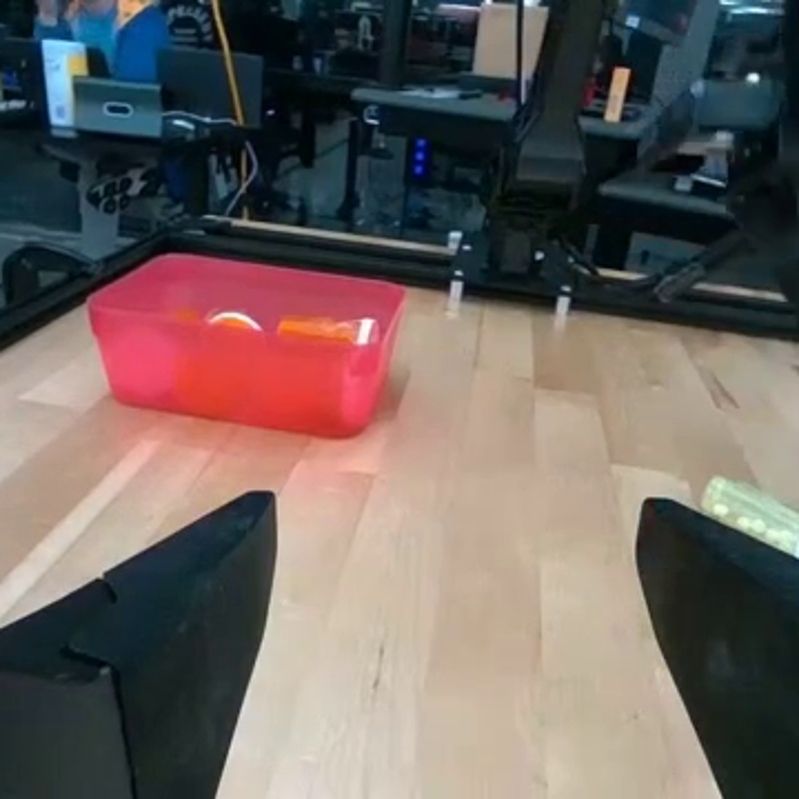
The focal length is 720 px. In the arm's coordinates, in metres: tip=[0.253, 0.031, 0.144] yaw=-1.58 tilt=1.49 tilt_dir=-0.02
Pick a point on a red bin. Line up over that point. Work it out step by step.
Red bin: at (194, 365)
Where the gripper would land: below the image
Error right in the image: about -0.120 m
Error up in the image: about 0.308 m
Image right, in the arm's axes = (cos(yaw), sin(yaw)) = (cos(-1.58), sin(-1.58)) = (-0.009, -1.000)
Image up, in the arm's axes = (-sin(yaw), cos(yaw)) = (1.000, -0.009)
Move = error right * image right + error up * image up = -0.120 * (-0.009, -1.000) + 0.308 * (1.000, -0.009) = (0.309, 0.117) m
Target = tip + move = (0.253, 0.031) + (0.309, 0.117) = (0.562, 0.148) m
Distance to move = sqrt(0.309^2 + 0.117^2) = 0.330 m
Lined up before the move (within 0.02 m)? 0.330 >= 0.02, so no
